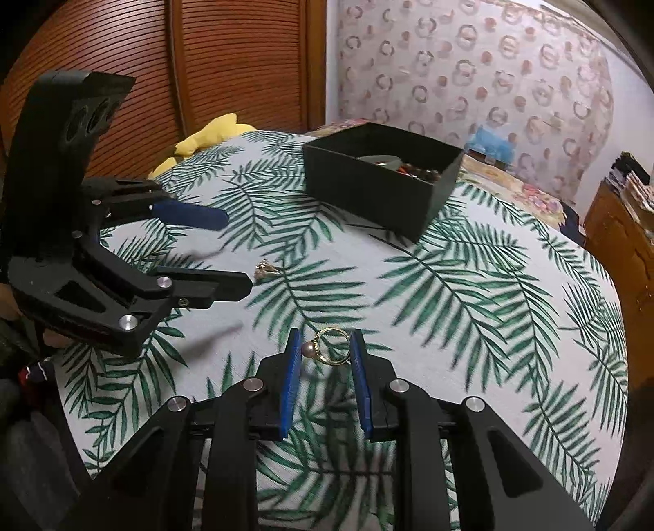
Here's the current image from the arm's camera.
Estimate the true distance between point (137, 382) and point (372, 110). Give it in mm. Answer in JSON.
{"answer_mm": 2342}
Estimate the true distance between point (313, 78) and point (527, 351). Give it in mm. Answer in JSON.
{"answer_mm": 1509}
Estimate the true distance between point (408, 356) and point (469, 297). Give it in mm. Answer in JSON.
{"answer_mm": 70}
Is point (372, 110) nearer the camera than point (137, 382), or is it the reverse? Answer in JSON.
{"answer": "point (137, 382)"}
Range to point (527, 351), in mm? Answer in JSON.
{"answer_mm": 130}
